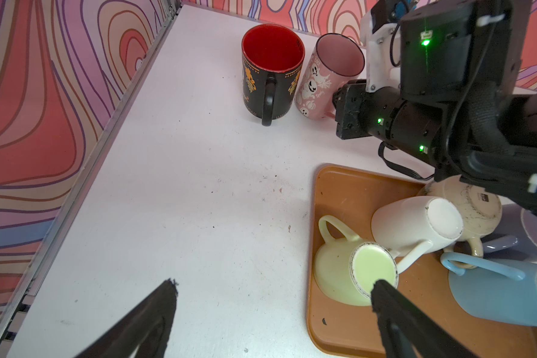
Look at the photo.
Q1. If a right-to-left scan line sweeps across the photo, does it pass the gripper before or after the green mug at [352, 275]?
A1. after

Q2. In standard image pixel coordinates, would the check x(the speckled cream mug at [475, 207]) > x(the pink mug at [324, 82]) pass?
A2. yes

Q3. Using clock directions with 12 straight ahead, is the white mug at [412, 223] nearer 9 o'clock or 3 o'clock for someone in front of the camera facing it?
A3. 9 o'clock

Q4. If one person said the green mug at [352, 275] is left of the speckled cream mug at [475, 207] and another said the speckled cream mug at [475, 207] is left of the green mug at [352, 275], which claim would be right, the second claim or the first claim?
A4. the first claim

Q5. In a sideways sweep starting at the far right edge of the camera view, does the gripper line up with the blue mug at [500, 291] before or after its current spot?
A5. before

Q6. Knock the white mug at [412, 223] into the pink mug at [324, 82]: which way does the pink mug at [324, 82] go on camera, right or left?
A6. left

